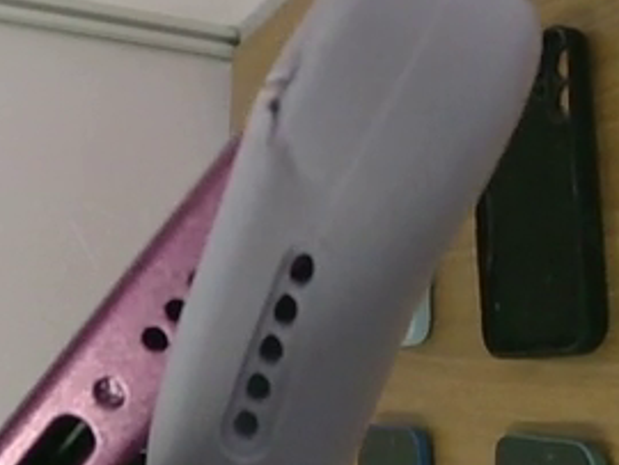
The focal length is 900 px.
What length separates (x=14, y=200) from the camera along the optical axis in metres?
0.808

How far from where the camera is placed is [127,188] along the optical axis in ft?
2.804

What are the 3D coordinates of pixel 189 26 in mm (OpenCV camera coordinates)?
(-122, -208, 889)

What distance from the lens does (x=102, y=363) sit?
2.79 inches

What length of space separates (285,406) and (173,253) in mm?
19

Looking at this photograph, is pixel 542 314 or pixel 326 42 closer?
pixel 326 42

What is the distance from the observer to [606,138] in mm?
406

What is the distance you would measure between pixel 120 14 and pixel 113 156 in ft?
0.460

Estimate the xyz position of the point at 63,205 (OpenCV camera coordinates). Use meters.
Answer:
(-0.232, -0.026, 0.826)

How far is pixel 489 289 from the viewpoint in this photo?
45.7 centimetres

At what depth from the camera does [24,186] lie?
813mm

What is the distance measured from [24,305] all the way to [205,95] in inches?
10.96

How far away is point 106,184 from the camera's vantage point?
2.778ft

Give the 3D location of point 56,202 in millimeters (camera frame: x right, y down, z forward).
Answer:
(-238, -28, 823)

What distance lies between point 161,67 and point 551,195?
553 millimetres

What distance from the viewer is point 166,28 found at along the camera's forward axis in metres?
0.878

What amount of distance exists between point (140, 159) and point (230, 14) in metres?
0.166

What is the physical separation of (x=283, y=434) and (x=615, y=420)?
0.360m

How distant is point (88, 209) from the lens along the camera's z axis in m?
0.835

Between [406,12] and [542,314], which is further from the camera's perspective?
[542,314]

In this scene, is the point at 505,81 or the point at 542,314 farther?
the point at 542,314
